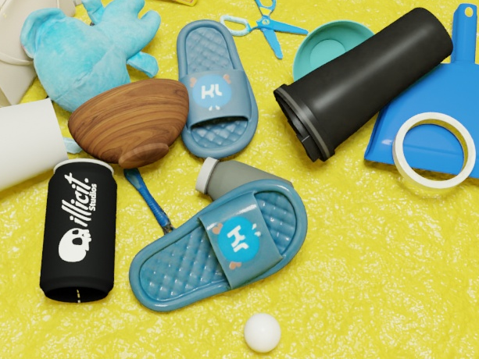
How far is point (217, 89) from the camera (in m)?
0.90
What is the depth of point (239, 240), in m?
0.76
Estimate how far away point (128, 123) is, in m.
0.81
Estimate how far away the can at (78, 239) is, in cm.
80.9
